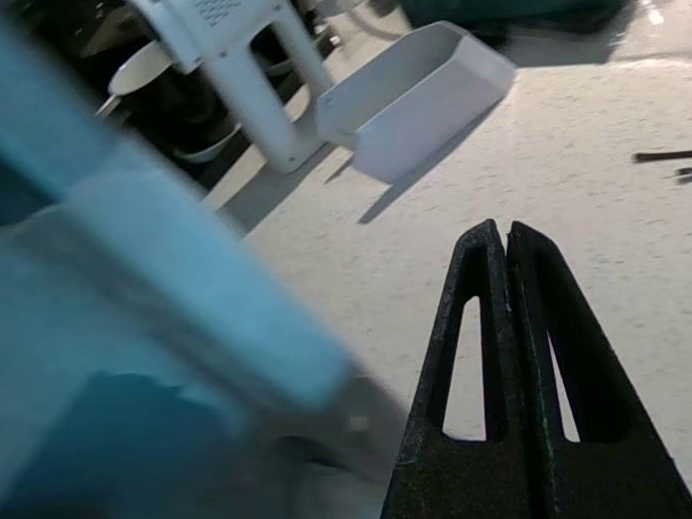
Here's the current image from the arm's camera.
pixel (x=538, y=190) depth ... 43.1 centimetres
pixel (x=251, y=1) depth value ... 51.9 centimetres
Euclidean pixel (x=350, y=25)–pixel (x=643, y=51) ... 26.6 centimetres
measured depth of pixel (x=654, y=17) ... 47.6 centimetres
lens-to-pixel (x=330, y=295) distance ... 47.6 centimetres
